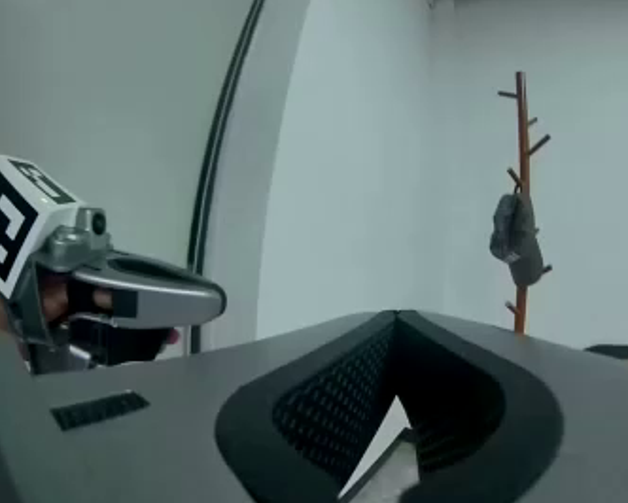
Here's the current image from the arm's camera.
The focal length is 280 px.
What's the depth of the spot at pixel (600, 53) in this frame?
Answer: 716 mm
What's the depth of the spot at pixel (377, 282) in this frame?
Answer: 1124 mm
What's the depth of the spot at pixel (182, 239) in this frame?
Answer: 864 mm
What's the depth of the spot at pixel (178, 16) in this frame?
Answer: 646 mm
What's the depth of the spot at pixel (591, 273) in this frame?
Answer: 932 mm
What's the depth of the spot at pixel (462, 246) in this frame?
Answer: 1321 mm
